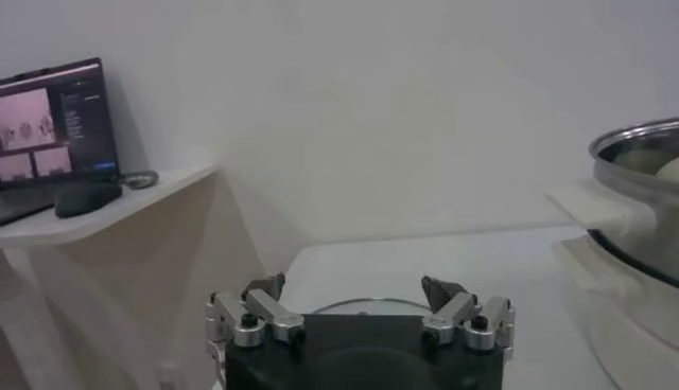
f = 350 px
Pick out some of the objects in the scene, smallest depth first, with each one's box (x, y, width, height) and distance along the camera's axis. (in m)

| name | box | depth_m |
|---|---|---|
| white steamer pot | [547, 180, 132, 210] | 0.282 |
| black computer mouse | [55, 183, 67, 35] | 0.525 |
| black computer mouse | [121, 171, 38, 19] | 0.629 |
| laptop | [0, 58, 120, 168] | 0.769 |

